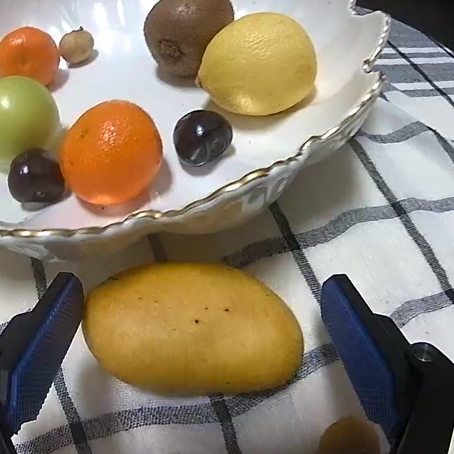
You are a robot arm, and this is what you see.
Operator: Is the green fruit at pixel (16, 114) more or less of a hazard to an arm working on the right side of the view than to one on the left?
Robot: Less.
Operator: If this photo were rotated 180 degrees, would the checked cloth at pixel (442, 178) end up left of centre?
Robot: Yes.
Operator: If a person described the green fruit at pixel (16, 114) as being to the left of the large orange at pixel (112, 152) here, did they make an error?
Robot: No.
